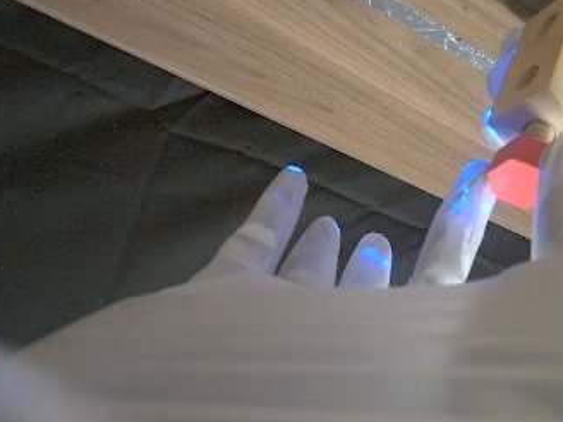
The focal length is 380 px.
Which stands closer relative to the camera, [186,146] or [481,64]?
[481,64]

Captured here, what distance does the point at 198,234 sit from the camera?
49.8 centimetres

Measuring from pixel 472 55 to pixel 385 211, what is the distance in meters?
0.28

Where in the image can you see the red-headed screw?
(515, 174)

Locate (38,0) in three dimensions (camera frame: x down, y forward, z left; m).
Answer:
(-0.192, 0.482, 0.236)

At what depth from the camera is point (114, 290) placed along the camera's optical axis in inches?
18.70

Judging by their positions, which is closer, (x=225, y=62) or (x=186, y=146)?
(x=225, y=62)

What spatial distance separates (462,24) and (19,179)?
0.47m

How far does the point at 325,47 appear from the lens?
0.36m

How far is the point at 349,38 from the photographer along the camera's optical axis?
1.093ft

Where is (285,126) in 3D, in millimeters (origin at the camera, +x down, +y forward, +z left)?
(-101, 529, -11)

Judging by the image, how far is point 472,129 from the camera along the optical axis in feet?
1.23

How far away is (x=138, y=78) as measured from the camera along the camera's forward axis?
51.8cm

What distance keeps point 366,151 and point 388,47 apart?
19.7 cm

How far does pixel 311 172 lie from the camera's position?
53.2 cm

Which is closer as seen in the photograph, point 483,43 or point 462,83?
point 483,43

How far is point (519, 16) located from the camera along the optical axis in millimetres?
245

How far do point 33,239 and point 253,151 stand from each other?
251mm
